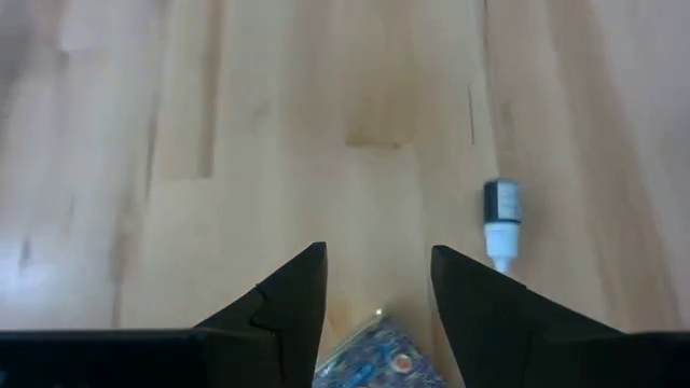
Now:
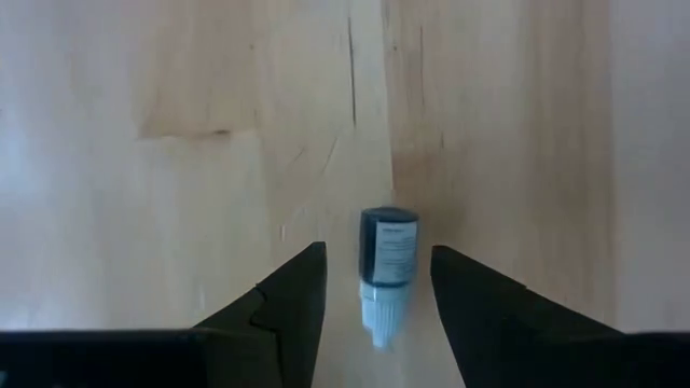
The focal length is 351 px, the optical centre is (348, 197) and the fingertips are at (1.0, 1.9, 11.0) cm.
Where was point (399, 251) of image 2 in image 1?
[513, 199]
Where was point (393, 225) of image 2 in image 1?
[508, 183]
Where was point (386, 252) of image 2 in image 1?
[505, 199]
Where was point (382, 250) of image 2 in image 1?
[502, 198]
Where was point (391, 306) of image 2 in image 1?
[511, 235]
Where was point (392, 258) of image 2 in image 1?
[509, 203]
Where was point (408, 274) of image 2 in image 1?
[519, 215]
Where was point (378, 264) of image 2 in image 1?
[500, 206]
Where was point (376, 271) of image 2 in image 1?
[499, 211]
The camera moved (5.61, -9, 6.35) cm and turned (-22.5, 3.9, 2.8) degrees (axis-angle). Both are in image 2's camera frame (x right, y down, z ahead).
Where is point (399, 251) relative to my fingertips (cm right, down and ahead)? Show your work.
Same point in image 1: (513, 199)
Lens distortion: small
Without the rotation = (513, 199) rotated by (22.5, -3.9, -2.8) degrees = (493, 48)
Parallax in y = 48 - 251 = -203 px
Pixels from centre = 48 - 197 = -149 px
Depth = (focal length * move down - pixels from centre * move ahead) / parallax = (351 * (-9) - (-149) * 6.35) / (-203) = (-3159 - (-946.15)) / (-203) = -2212.85 / (-203) = 10.9 cm
Right of the camera = (x - centre x) * depth / focal length = (399 - 348) * 10.9 / 351 = 1.6 cm
Down from the camera = (y - centre y) * depth / focal length = (251 - 197) * 10.9 / 351 = 1.7 cm
From the fingertips = (right, down, depth) - fingertips = (1.6, 1.7, 10.9) - (1.0, 1.9, 11.0) = (0.6, -0.2, -0.1) cm
Is that point where the fingertips would close? yes
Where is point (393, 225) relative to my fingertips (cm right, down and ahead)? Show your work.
Same point in image 1: (508, 183)
Lens distortion: small
Without the rotation = (508, 183) rotated by (22.5, -3.9, -2.8) degrees = (490, 29)
Parallax in y = 29 - 225 = -196 px
Pixels from centre = 29 - 197 = -168 px
Depth = (focal length * move down - pixels from centre * move ahead) / parallax = (351 * (-9) - (-168) * 6.35) / (-196) = (-3159 - (-1066.8)) / (-196) = -2092.2 / (-196) = 10.7 cm
Right of the camera = (x - centre x) * depth / focal length = (393 - 348) * 10.7 / 351 = 1.4 cm
Down from the camera = (y - centre y) * depth / focal length = (225 - 197) * 10.7 / 351 = 0.9 cm
From the fingertips = (right, down, depth) - fingertips = (1.4, 0.9, 10.7) - (1.0, 1.9, 11.0) = (0.4, -1.0, -0.3) cm
Is that point where the fingertips would close? maybe
